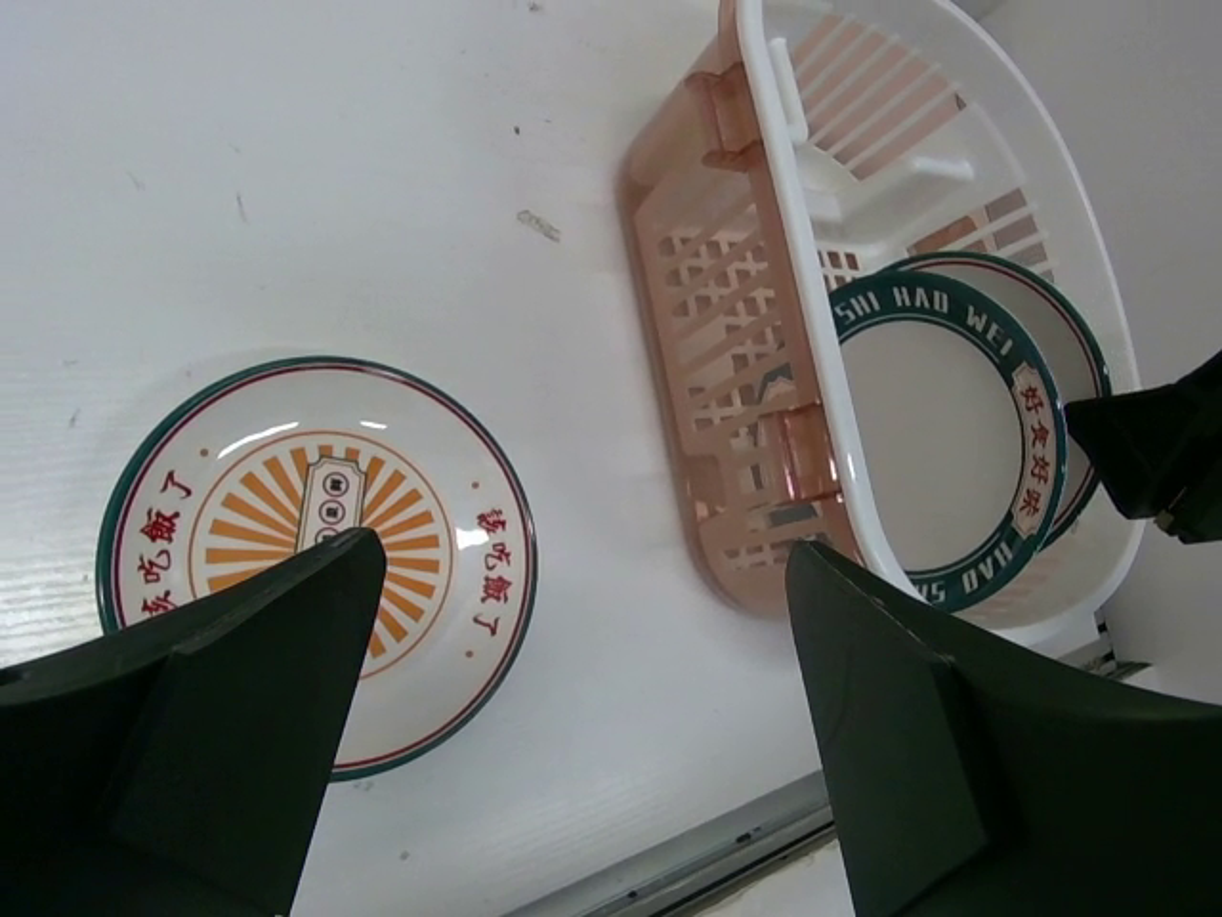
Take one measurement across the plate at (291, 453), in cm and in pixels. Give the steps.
Real size ≈ 19.6 cm
Opposite edges: (154, 434), (510, 663)
Apparent size = sqrt((510 - 154)^2 + (663 - 434)^2) = 423 px
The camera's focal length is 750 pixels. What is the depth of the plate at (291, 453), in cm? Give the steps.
Distance = focal length * real size / apparent size = 750 * 19.6 / 423 = 34.8 cm
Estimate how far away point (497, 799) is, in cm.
38.7
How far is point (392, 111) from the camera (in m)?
0.435
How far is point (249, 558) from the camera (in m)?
0.345
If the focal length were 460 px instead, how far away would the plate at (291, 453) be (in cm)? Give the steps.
Distance = focal length * real size / apparent size = 460 * 19.6 / 423 = 21.3 cm
